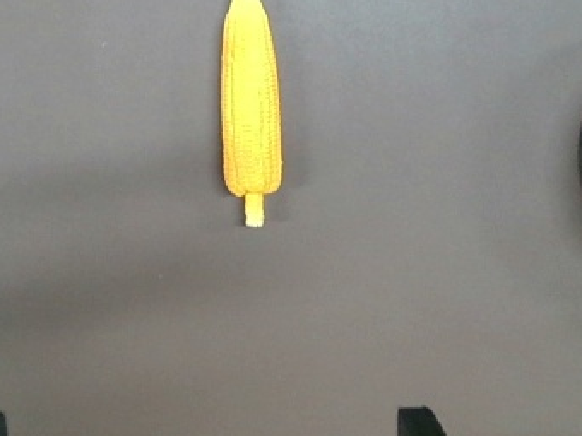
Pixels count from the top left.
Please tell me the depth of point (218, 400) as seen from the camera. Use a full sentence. From the lens, point (218, 400) is about 0.628 m away.
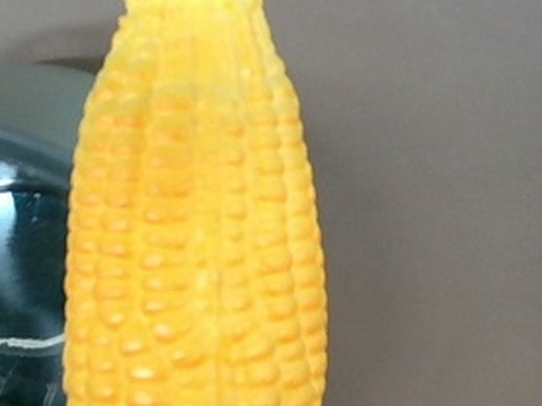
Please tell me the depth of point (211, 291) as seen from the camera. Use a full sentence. From the lens, point (211, 291) is about 0.114 m away.
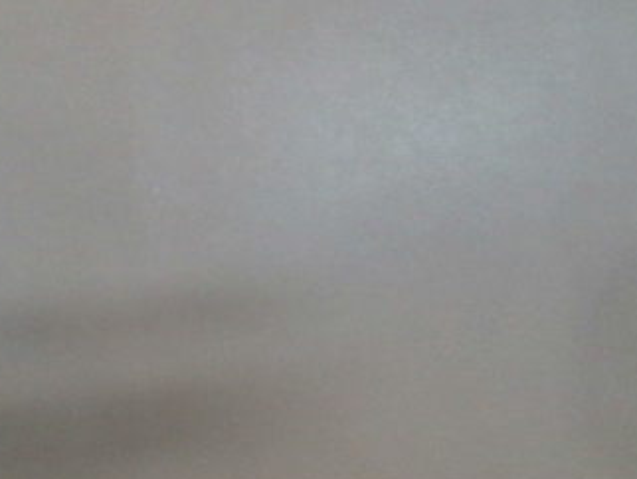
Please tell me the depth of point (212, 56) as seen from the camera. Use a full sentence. From the lens, point (212, 56) is about 0.563 m away.
